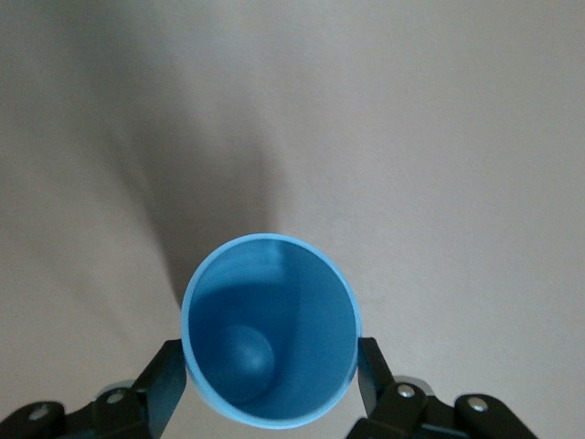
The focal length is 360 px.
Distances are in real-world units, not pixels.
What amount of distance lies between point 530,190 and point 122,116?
29.5 centimetres

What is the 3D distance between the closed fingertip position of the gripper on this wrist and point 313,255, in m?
0.048

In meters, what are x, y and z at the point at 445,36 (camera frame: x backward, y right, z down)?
(-0.235, 0.101, -0.124)

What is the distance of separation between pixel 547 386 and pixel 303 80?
0.318 m

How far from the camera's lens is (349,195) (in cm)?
25.1

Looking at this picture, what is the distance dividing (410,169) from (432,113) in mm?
41

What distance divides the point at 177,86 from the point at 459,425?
231mm

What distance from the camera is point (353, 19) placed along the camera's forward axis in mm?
230

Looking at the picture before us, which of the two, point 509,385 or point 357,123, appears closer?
point 357,123

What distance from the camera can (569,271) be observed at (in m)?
0.276

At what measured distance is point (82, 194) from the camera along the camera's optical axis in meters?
0.237

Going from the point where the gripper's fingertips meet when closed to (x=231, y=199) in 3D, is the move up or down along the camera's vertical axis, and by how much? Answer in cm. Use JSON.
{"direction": "up", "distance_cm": 7.4}

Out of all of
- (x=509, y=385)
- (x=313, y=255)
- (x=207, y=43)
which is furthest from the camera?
(x=509, y=385)

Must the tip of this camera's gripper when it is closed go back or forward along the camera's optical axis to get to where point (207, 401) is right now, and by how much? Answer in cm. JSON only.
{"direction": "back", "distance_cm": 3.1}

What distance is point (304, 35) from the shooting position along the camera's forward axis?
0.753 feet

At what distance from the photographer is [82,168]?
0.769 ft

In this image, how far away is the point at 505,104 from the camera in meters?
0.248

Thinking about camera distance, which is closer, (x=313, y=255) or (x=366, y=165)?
(x=313, y=255)

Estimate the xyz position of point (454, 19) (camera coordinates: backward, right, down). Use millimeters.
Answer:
(-233, 106, -134)

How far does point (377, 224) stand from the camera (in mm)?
257

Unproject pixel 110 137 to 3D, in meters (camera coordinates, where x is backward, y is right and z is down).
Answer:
(-0.232, -0.122, -0.055)

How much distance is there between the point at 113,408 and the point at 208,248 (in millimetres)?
153

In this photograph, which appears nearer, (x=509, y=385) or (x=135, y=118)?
(x=135, y=118)

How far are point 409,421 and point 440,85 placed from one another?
0.219m

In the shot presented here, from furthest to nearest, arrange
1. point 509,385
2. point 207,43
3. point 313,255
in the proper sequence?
1. point 509,385
2. point 207,43
3. point 313,255

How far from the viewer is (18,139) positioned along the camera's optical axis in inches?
8.95

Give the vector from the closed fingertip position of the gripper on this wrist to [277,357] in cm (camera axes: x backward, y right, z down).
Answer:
(-4.2, 0.1, 2.0)
